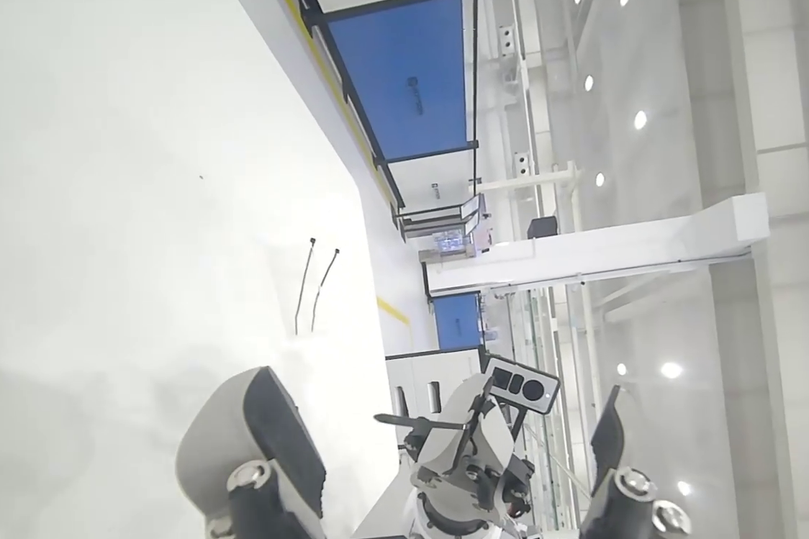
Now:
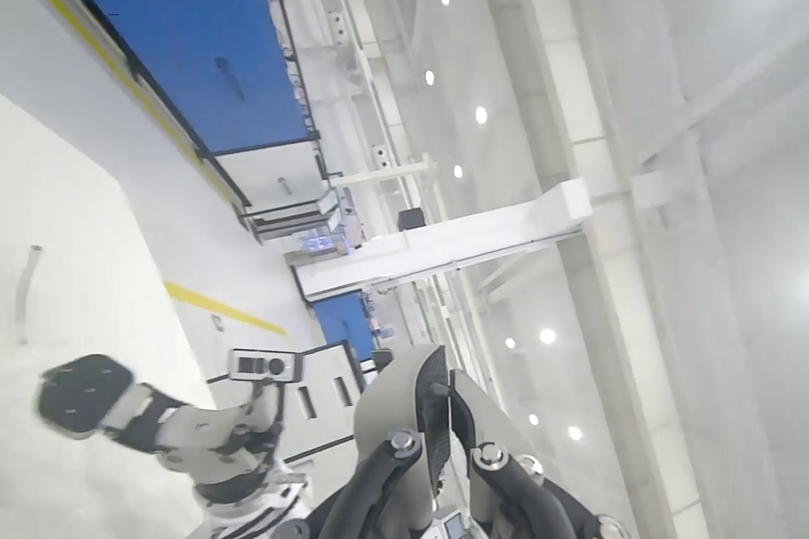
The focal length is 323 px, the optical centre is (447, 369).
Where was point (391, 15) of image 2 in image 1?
[560, 23]
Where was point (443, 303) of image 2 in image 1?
[553, 315]
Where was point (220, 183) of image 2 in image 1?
[386, 186]
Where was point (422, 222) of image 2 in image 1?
[554, 230]
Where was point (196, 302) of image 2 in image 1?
hidden
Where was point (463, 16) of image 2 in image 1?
[641, 16]
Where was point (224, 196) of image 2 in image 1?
[387, 198]
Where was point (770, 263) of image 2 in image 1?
out of view
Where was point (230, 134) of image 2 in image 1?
[403, 143]
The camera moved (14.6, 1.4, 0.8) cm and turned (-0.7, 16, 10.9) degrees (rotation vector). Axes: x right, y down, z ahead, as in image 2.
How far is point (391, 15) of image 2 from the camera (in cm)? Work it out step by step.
Match in image 1: (560, 23)
Lens distortion: small
With the camera's turn undone = (560, 23) rotated by (0.7, -16, -10.9) degrees = (401, 18)
Parallax in x = 401 - 391 = 10 px
Pixels from centre = 401 - 447 = -46 px
Depth = (focal length · move right - pixels from centre · move ahead) / parallax = (323 · 14.6 - (-46) · 0.8) / 10 = (4715.8 - (-36.8)) / 10 = 4752.6 / 10 = 475.3 cm
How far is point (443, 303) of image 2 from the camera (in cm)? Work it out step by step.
Match in image 1: (553, 315)
Lens distortion: small
With the camera's turn undone = (553, 315) rotated by (0.7, -16, -10.9) degrees = (448, 304)
Parallax in x = 448 - 443 = 5 px, too small to triangulate
Depth ≈ 548.4 cm
